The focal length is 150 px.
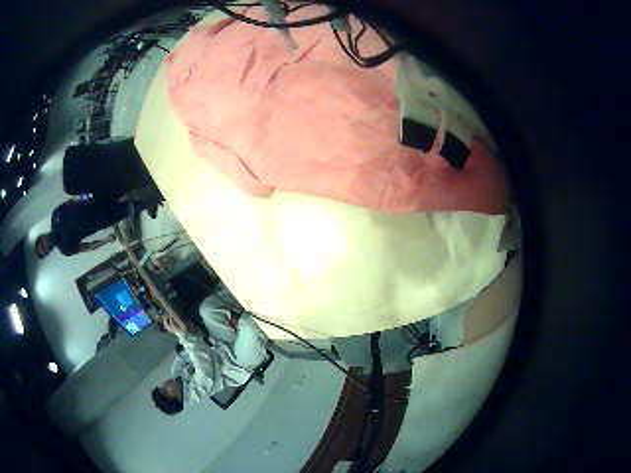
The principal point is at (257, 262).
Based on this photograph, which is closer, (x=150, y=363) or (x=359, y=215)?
(x=359, y=215)

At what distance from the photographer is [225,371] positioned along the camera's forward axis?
0.85m

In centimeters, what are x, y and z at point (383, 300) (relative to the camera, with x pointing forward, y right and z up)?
(16.4, 17.7, -5.4)

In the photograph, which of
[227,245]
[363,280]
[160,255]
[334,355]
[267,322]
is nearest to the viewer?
[363,280]

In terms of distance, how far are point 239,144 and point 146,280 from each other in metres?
1.08

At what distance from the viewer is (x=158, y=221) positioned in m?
2.23

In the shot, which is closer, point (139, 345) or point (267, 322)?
point (267, 322)

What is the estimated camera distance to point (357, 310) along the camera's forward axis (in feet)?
0.64

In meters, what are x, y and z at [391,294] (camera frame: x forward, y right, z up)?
(0.154, 0.182, -0.044)

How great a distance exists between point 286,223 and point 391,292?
17.5cm

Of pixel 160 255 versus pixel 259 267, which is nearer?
pixel 259 267

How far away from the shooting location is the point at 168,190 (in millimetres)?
311

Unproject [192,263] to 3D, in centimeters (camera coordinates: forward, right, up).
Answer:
(108.7, -50.7, -0.7)

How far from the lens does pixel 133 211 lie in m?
0.65

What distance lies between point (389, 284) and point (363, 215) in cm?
9.9

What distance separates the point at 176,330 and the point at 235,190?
1.06 m

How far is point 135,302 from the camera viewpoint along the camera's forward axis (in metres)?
1.36

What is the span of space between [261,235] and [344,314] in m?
0.19

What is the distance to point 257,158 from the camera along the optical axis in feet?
0.48

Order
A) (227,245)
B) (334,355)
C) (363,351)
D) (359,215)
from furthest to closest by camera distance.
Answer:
(334,355)
(363,351)
(227,245)
(359,215)

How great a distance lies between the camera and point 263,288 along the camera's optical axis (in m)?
0.29

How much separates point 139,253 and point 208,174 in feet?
11.30

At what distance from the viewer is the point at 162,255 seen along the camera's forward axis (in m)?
2.40
